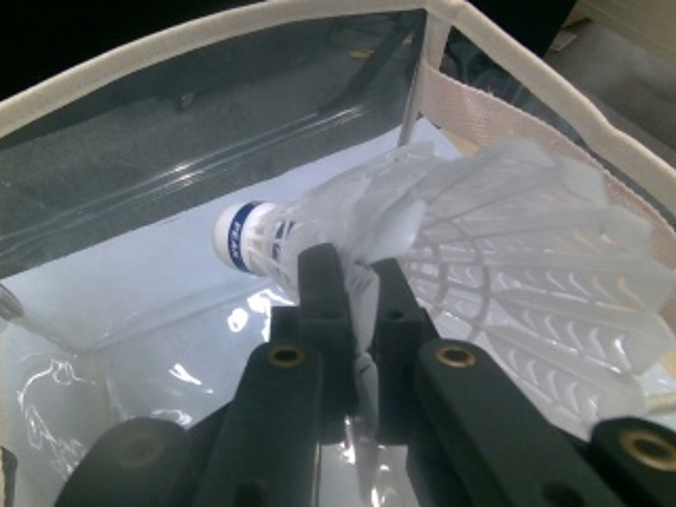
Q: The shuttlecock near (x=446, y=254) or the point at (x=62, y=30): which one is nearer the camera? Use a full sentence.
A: Between the shuttlecock near (x=446, y=254) and the point at (x=62, y=30), the one that comes first in depth is the shuttlecock near (x=446, y=254).
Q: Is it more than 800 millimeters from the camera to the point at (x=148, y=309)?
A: nope
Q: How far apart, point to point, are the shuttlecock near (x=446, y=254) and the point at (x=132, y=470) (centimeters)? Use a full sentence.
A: A straight line from the shuttlecock near (x=446, y=254) to the point at (x=132, y=470) would be 13.9 centimeters long.
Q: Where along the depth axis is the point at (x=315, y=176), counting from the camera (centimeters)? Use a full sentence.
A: In this image, the depth of the point at (x=315, y=176) is roughly 41.4 centimeters.
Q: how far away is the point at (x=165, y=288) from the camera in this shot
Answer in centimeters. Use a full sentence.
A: The z-distance from the camera to the point at (x=165, y=288) is 34.4 centimeters.
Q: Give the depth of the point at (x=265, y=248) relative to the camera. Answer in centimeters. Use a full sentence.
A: In camera coordinates, the point at (x=265, y=248) has a depth of 17.1 centimeters.
